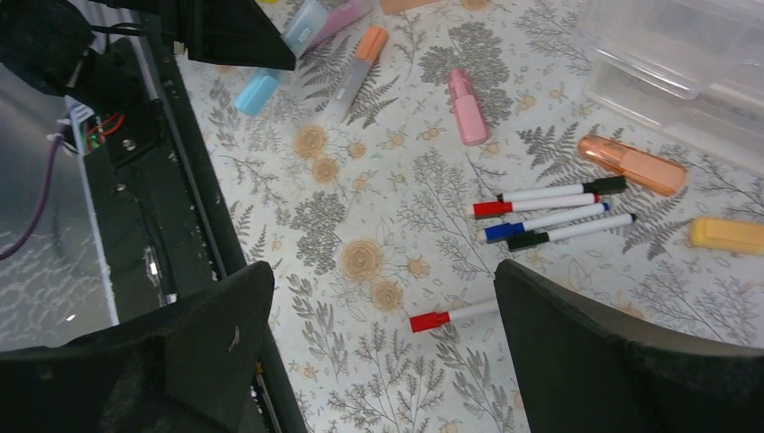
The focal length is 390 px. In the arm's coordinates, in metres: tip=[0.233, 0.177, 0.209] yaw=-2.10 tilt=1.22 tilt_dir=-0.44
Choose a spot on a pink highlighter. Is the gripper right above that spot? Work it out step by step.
Pink highlighter: pixel (470, 121)
Going straight down, the gripper lands at: (444, 315)
Error right in the image: about 0.036 m
Error up in the image: about 0.178 m
Image right, in the arm's axes = (cos(yaw), sin(yaw)) = (cos(-2.10), sin(-2.10)) = (-0.505, -0.863)
Image up, in the arm's axes = (-sin(yaw), cos(yaw)) = (0.863, -0.505)
Move = error right * image right + error up * image up = 0.036 * (-0.505, -0.863) + 0.178 * (0.863, -0.505) = (0.135, -0.121) m
Goal = tip + move = (0.233, 0.177) + (0.135, -0.121) = (0.368, 0.056) m
Distance to move = sqrt(0.135^2 + (-0.121)^2) = 0.181 m
Lined up (within 0.02 m)? 0.181 >= 0.02, so no
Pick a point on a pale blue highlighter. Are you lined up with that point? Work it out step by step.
Pale blue highlighter: pixel (259, 92)
Going straight down, the gripper lands at: (444, 315)
Error right in the image: about -0.145 m
Error up in the image: about 0.192 m
Image right, in the arm's axes = (cos(yaw), sin(yaw)) = (cos(-2.10), sin(-2.10)) = (-0.505, -0.863)
Image up, in the arm's axes = (-sin(yaw), cos(yaw)) = (0.863, -0.505)
Move = error right * image right + error up * image up = -0.145 * (-0.505, -0.863) + 0.192 * (0.863, -0.505) = (0.239, 0.028) m
Goal = tip + move = (0.233, 0.177) + (0.239, 0.028) = (0.472, 0.205) m
Distance to move = sqrt(0.239^2 + 0.028^2) = 0.241 m
Lined up (within 0.02 m)? 0.241 >= 0.02, so no
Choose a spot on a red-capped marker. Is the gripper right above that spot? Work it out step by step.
Red-capped marker: pixel (492, 209)
Going straight down, the gripper lands at: (444, 315)
Error right in the image: about 0.048 m
Error up in the image: about 0.088 m
Image right, in the arm's axes = (cos(yaw), sin(yaw)) = (cos(-2.10), sin(-2.10)) = (-0.505, -0.863)
Image up, in the arm's axes = (-sin(yaw), cos(yaw)) = (0.863, -0.505)
Move = error right * image right + error up * image up = 0.048 * (-0.505, -0.863) + 0.088 * (0.863, -0.505) = (0.052, -0.086) m
Goal = tip + move = (0.233, 0.177) + (0.052, -0.086) = (0.285, 0.091) m
Distance to move = sqrt(0.052^2 + (-0.086)^2) = 0.100 m
Lined up (within 0.02 m)? 0.100 >= 0.02, so no
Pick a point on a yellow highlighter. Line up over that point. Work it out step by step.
Yellow highlighter: pixel (736, 236)
Going straight down, the gripper lands at: (444, 315)
Error right in the image: about 0.220 m
Error up in the image: about 0.048 m
Image right, in the arm's axes = (cos(yaw), sin(yaw)) = (cos(-2.10), sin(-2.10)) = (-0.505, -0.863)
Image up, in the arm's axes = (-sin(yaw), cos(yaw)) = (0.863, -0.505)
Move = error right * image right + error up * image up = 0.220 * (-0.505, -0.863) + 0.048 * (0.863, -0.505) = (-0.070, -0.214) m
Goal = tip + move = (0.233, 0.177) + (-0.070, -0.214) = (0.163, -0.037) m
Distance to move = sqrt((-0.070)^2 + (-0.214)^2) = 0.225 m
Lined up to begin with (within 0.02 m)? 0.225 >= 0.02, so no
